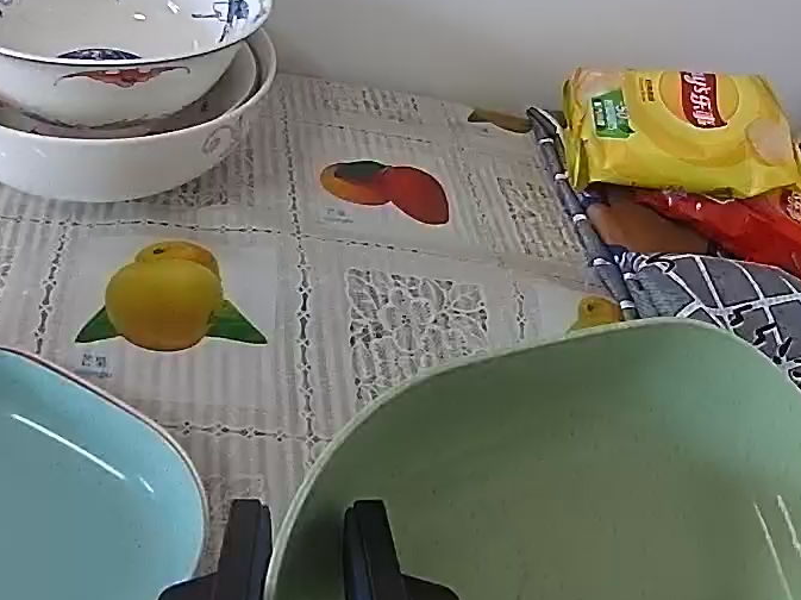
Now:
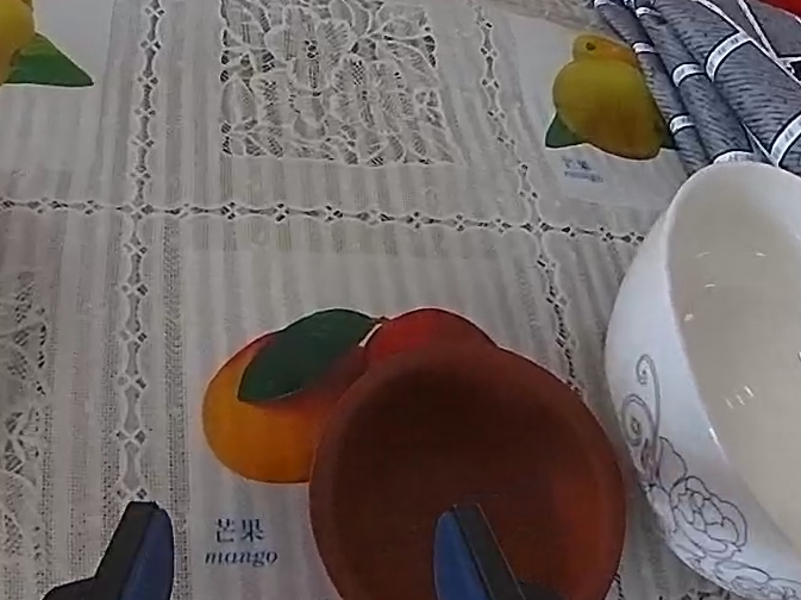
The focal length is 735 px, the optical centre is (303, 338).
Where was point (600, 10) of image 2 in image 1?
[598, 269]
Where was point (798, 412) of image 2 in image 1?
hidden
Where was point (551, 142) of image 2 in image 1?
hidden
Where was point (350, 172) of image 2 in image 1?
hidden
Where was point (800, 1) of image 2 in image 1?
[750, 242]
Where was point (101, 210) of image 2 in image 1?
[288, 439]
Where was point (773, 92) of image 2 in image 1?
hidden
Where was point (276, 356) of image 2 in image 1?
hidden
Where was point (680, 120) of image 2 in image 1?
hidden
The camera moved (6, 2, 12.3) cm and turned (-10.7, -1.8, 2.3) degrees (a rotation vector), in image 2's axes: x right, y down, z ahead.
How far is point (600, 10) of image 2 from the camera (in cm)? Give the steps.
Same point in image 1: (598, 269)
Lens distortion: too large to triangulate
Depth ~ 29.8 cm
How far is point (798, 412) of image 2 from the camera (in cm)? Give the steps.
Same point in image 1: hidden, so can't triangulate
Depth ~ 19.0 cm
